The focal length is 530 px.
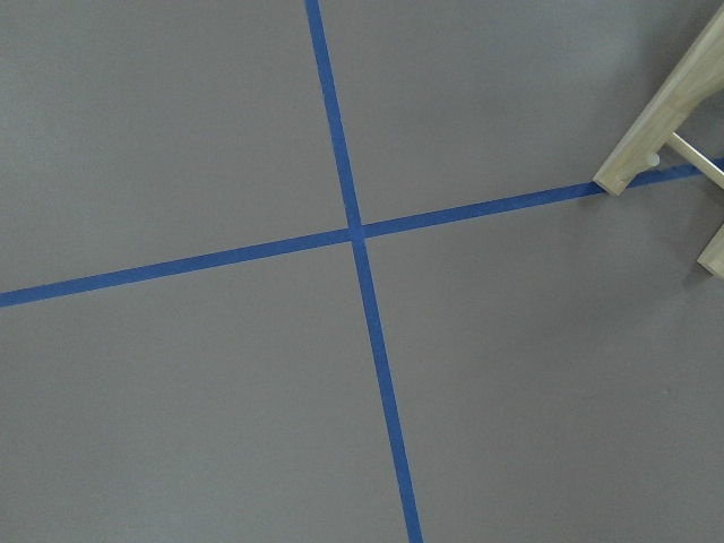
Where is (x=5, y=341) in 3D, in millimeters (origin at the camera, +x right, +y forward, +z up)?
(-249, 366, -46)

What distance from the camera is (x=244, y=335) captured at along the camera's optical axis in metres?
0.38

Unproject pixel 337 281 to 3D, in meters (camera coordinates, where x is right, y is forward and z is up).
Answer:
(-0.018, 0.381, -0.005)

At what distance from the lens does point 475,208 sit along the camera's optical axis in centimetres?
38.9

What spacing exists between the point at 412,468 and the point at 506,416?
78 millimetres

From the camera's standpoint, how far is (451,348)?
1.263 feet

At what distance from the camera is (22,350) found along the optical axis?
366 millimetres

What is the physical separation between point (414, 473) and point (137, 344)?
218mm

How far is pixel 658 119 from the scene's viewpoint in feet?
1.26

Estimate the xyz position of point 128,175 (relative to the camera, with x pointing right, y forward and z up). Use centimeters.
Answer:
(-16.6, 37.4, 7.0)

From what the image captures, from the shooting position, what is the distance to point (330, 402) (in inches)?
14.87

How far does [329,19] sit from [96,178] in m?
0.20

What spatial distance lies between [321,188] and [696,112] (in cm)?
29.3

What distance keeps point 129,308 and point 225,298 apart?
67 millimetres

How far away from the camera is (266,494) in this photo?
0.37 meters

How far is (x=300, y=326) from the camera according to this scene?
37.8 cm

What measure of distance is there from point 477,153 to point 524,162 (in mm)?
36

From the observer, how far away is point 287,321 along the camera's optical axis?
0.38m
